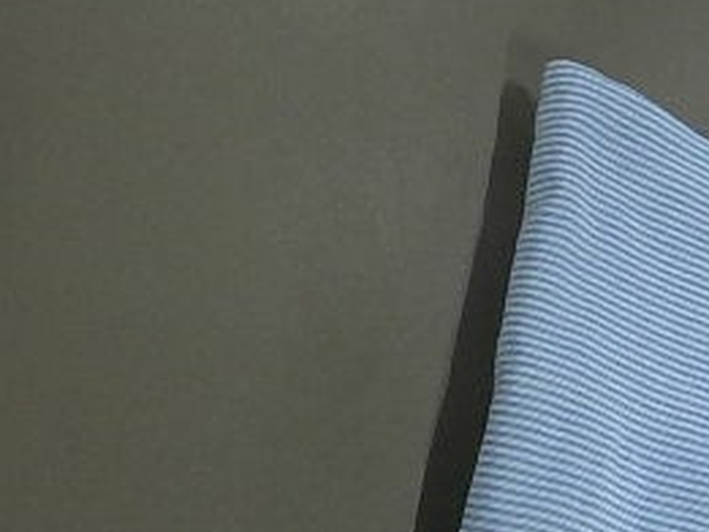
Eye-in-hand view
**Question:** In this photo, does the spot at (x=465, y=175) lie less than 500 millimeters from the point the shot was taken from? Return a boolean.
**Answer:** True

**Question:** Is the spot at (x=675, y=28) or the spot at (x=183, y=498) the nearer one? Reply in plain English.
**Answer:** Measured from the camera, the closer of the spot at (x=675, y=28) and the spot at (x=183, y=498) is the spot at (x=183, y=498).

**Question:** How far does the camera sit from the spot at (x=278, y=318)? Reply in plain English.
**Answer:** The photo places the spot at (x=278, y=318) at a depth of 301 millimeters.

**Question:** Distance from camera to the spot at (x=425, y=492): does it exceed 100 millimeters? Return a boolean.
**Answer:** True

